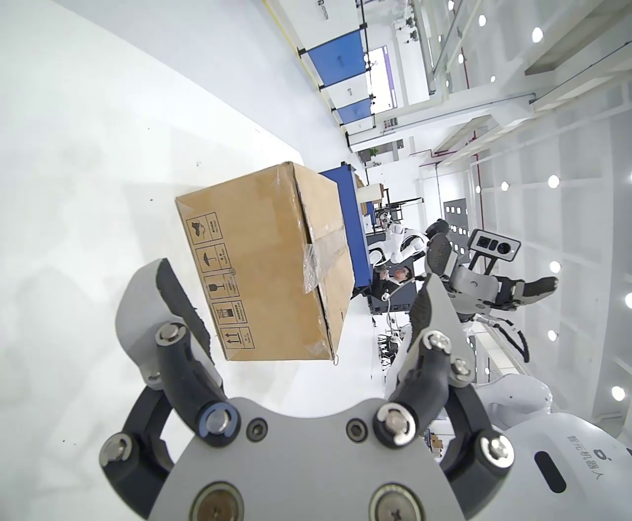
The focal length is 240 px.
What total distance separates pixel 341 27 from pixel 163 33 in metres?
3.531

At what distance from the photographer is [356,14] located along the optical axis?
10.458 feet

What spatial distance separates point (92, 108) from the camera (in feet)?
0.687

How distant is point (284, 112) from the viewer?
9.527 ft

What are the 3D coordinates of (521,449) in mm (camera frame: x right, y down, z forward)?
(375, 321, 371)

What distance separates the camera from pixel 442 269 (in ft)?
0.981

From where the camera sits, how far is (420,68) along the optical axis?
18.208ft

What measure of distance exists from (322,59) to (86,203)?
530.4cm

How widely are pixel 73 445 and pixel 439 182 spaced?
29.585 feet

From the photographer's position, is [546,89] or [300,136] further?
[546,89]

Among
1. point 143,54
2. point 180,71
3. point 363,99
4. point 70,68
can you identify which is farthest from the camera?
point 363,99

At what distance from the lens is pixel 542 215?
17.237ft

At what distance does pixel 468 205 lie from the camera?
744.6cm

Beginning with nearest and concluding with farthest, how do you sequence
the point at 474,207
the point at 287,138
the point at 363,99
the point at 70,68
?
1. the point at 70,68
2. the point at 287,138
3. the point at 363,99
4. the point at 474,207

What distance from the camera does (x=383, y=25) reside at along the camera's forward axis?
5097mm

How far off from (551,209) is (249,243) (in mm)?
7422

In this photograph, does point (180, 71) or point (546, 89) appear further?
point (546, 89)

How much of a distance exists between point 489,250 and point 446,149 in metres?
9.103

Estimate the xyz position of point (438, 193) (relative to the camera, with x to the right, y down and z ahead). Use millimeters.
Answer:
(4235, -2359, 7489)

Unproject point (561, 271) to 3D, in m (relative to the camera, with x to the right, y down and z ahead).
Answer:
(5.744, 0.113, 4.954)

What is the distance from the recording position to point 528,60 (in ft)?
13.376

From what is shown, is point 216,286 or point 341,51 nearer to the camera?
point 216,286

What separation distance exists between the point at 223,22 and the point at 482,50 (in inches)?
267.59
